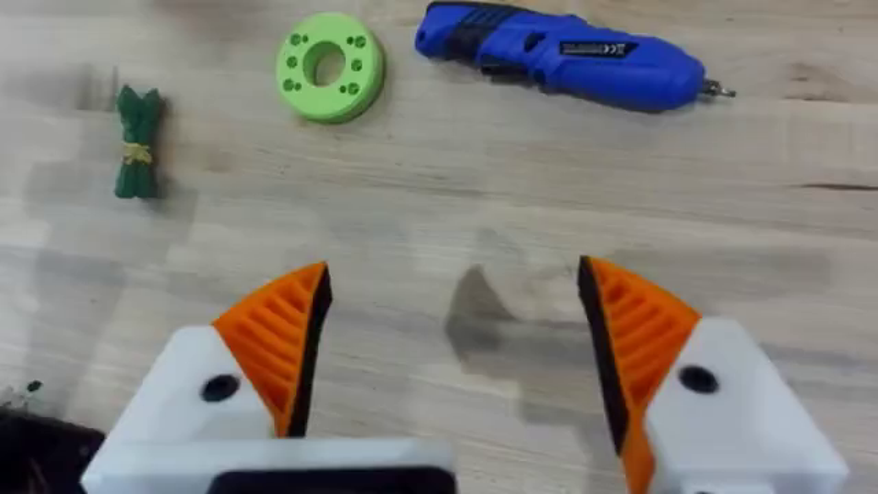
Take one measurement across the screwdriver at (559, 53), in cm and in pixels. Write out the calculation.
Real size: about 23.2 cm
Edges: (419, 23), (734, 92)
Apparent size = sqrt((734 - 419)^2 + (92 - 23)^2) = 322 px
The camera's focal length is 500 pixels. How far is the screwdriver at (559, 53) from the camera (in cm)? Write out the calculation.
Distance from the camera = focal length * real size / apparent size = 500 * 23.2 / 322 = 36.0 cm
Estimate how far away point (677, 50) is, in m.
0.331
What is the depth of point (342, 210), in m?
0.416
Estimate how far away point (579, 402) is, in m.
0.367
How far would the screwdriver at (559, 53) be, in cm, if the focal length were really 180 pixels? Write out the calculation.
Distance from the camera = focal length * real size / apparent size = 180 * 23.2 / 322 = 13.0 cm
